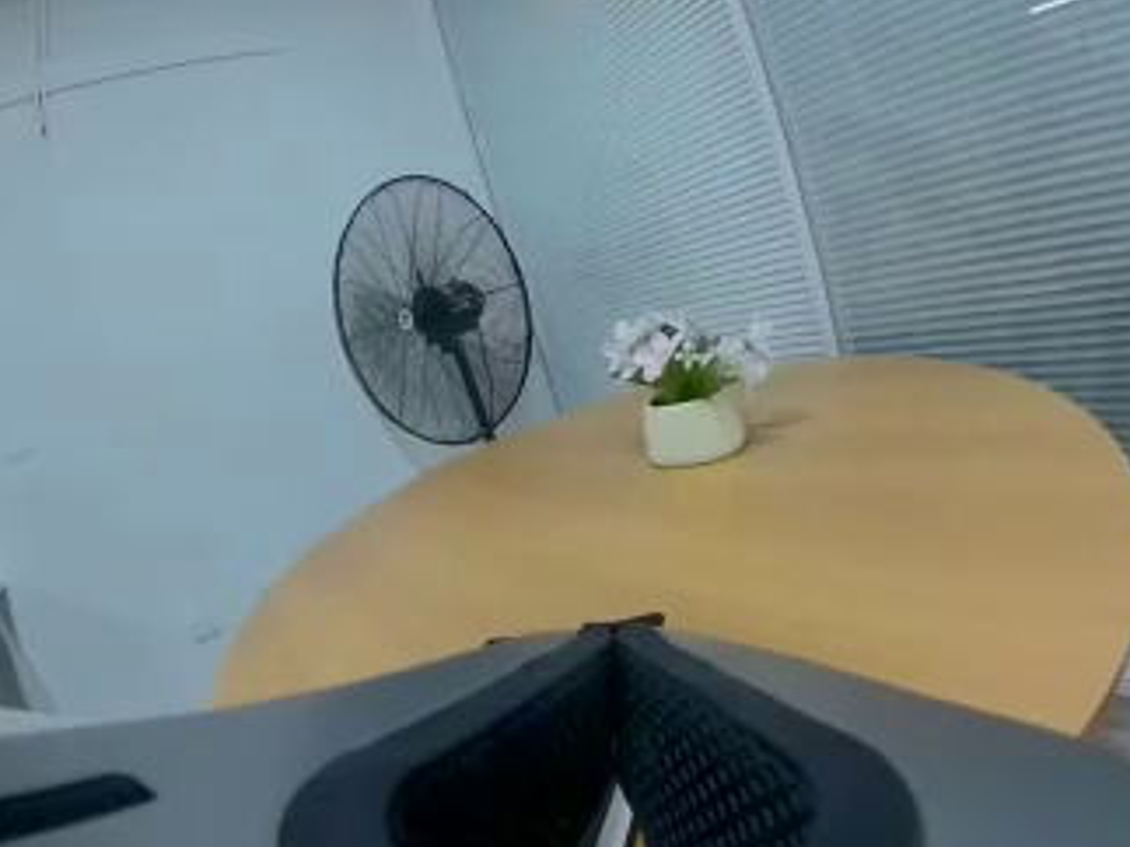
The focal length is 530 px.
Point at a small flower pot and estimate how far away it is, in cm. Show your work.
Location: (687, 435)
Opposite edges: (644, 439), (744, 421)
Size in the image = sqrt((744 - 644)^2 + (439 - 421)^2) = 102 px
Real size: about 12.2 cm
Distance from the camera = focal length * real size / size in the image = 530 * 12.2 / 102 = 63.4 cm
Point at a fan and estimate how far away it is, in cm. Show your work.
Location: (432, 299)
Opposite edges: (433, 180), (433, 439)
Size in the image = 439 - 180 = 259 px
Real size: about 74.9 cm
Distance from the camera = focal length * real size / size in the image = 530 * 74.9 / 259 = 153.3 cm
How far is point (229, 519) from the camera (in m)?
1.37
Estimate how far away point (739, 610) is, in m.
0.34
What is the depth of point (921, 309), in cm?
85.6
